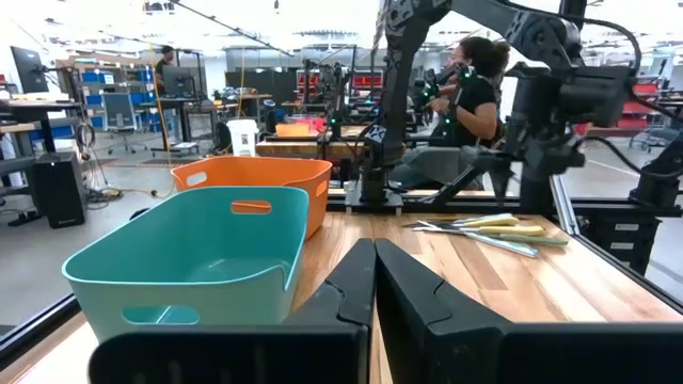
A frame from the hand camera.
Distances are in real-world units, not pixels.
The spot at (668, 200) lies at a distance from the spot at (217, 56) of about 5.46 meters.
The spot at (609, 180) has a depth from the camera of 3.65 meters.
The estimated depth of the spot at (170, 28) from the camera is 4.87 meters.
Of the spot at (668, 200) and the spot at (217, 56), the more remote from the camera is the spot at (217, 56).
The spot at (545, 111) sits 0.48 meters from the camera.
The segment joining the spot at (265, 322) and the spot at (75, 246) has a length of 2.98 meters.
Of the pair the spot at (265, 322) and the spot at (75, 246), the one farther out is the spot at (75, 246).
